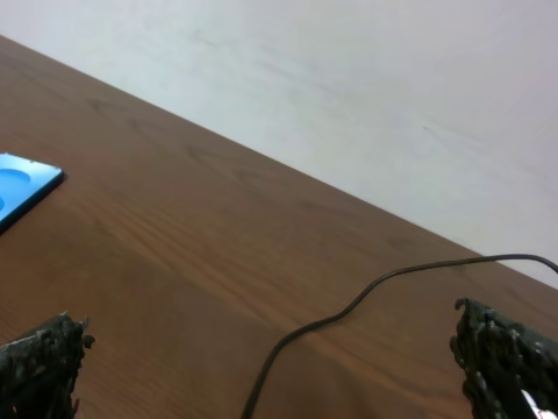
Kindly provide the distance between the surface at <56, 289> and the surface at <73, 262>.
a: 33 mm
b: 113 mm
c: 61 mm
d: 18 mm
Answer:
a: 33 mm
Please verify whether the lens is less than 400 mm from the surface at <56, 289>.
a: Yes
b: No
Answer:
a: Yes
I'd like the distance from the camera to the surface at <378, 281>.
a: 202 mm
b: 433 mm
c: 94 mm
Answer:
b: 433 mm
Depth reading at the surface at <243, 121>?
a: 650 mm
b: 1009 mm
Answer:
a: 650 mm
